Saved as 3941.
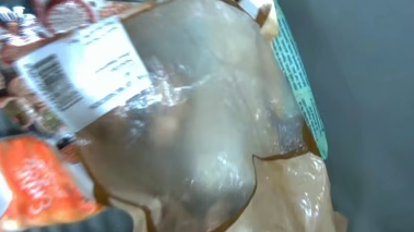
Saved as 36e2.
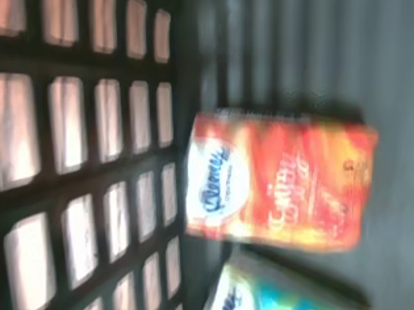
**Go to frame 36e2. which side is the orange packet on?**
right

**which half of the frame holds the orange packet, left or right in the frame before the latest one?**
left

